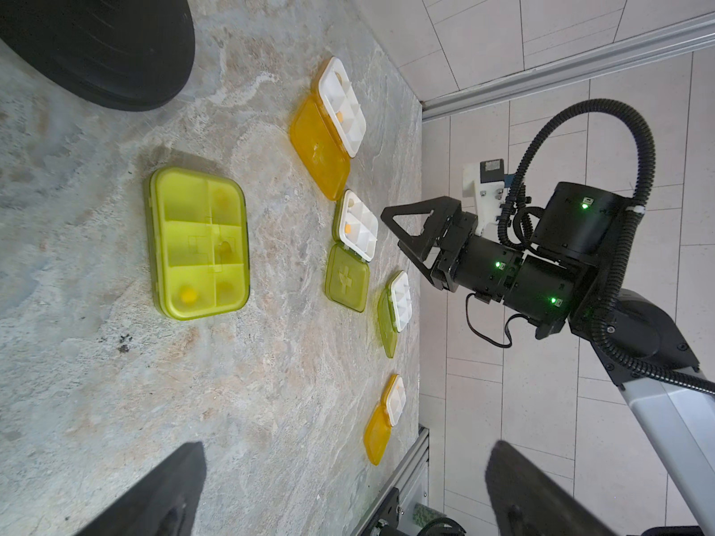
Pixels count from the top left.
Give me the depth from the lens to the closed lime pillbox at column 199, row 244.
200 mm.
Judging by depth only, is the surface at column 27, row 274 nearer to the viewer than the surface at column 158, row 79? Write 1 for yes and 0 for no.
1
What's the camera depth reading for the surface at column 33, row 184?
145 mm.
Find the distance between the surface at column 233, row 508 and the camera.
245 mm.
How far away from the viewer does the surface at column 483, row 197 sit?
393 mm.
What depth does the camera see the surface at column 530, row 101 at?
600 mm.
